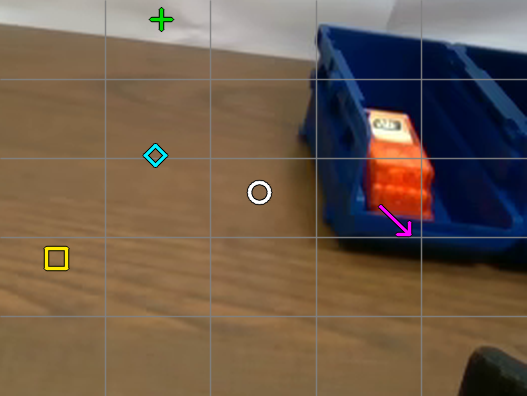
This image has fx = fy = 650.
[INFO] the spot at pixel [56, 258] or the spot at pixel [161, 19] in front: the spot at pixel [56, 258]
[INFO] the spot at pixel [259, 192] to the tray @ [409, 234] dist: 9.8 centimetres
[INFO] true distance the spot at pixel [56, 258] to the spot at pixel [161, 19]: 32.2 centimetres
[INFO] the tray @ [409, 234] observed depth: 39.7 centimetres
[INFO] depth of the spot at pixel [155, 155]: 44.9 centimetres
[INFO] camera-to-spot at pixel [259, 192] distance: 44.0 centimetres
